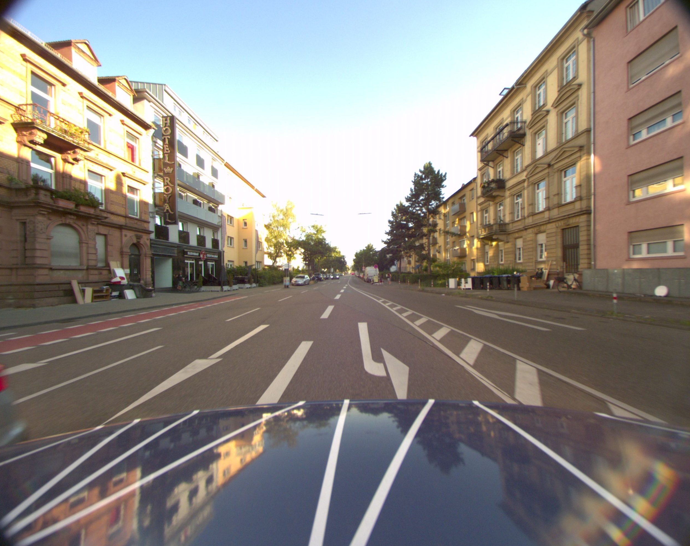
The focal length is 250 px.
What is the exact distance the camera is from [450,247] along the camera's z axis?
35.9 m

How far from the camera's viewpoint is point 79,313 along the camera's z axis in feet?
37.5

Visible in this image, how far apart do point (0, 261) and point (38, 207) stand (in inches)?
114

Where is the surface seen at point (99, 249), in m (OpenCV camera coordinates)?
(-15.55, -1.49, 16.04)

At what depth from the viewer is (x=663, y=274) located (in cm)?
1046

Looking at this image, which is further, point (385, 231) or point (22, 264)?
point (385, 231)

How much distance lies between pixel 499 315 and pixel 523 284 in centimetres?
977

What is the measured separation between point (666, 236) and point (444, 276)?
15.8 meters

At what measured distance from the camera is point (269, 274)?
3382cm

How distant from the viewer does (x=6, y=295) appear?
37.8ft

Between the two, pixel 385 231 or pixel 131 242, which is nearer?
pixel 131 242

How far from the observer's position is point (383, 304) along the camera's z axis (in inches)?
496

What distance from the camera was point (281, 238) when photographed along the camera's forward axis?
4458 cm

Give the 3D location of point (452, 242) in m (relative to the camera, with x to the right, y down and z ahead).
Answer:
(15.15, -4.21, 35.12)

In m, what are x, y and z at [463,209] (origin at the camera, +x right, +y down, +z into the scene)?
(14.48, -7.71, 30.57)

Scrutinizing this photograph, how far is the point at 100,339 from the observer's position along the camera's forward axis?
7119 millimetres

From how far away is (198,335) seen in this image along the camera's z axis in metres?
7.20

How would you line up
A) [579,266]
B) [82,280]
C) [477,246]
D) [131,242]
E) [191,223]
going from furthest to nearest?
[477,246] > [191,223] > [131,242] > [579,266] > [82,280]

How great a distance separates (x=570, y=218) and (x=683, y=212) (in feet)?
17.3

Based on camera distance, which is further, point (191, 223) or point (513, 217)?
point (191, 223)

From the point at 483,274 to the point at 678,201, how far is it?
12.3m

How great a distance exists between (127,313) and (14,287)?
501cm

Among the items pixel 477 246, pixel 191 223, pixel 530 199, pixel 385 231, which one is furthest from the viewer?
pixel 385 231
